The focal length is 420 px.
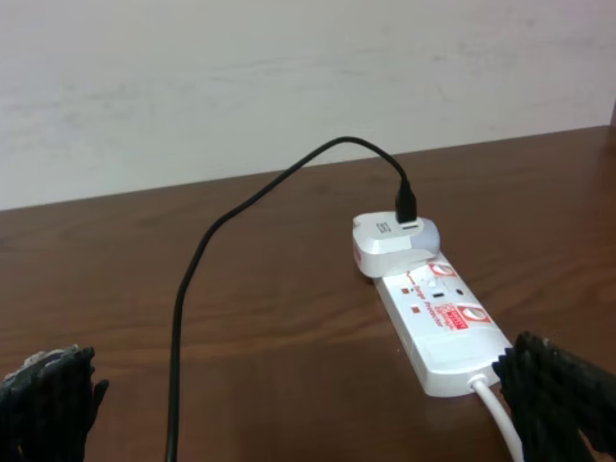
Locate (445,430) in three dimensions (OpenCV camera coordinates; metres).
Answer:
(0.083, 0.121, 0.256)

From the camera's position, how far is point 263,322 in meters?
0.350

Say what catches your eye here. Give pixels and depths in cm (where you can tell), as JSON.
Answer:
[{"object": "white adapter", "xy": [395, 241], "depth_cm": 36.3}, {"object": "charger cable", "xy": [179, 308]}, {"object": "socket", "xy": [439, 315], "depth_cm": 31.1}]

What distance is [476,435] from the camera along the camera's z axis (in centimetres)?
25.2

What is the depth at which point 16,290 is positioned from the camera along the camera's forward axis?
422 mm

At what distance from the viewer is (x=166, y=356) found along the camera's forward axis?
326 mm

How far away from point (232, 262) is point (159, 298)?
81 mm

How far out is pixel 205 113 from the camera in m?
0.570

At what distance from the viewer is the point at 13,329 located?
37.0 cm

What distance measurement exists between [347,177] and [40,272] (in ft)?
1.293

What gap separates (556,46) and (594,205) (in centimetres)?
26.4

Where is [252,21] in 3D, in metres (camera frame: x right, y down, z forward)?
(-0.071, -0.266, 0.521)

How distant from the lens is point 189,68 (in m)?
0.537

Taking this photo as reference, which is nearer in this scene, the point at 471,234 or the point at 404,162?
the point at 471,234

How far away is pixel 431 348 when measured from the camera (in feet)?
0.935

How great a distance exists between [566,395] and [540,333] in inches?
10.88

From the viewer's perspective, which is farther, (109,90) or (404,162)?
(404,162)

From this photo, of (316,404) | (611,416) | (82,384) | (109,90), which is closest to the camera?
(611,416)
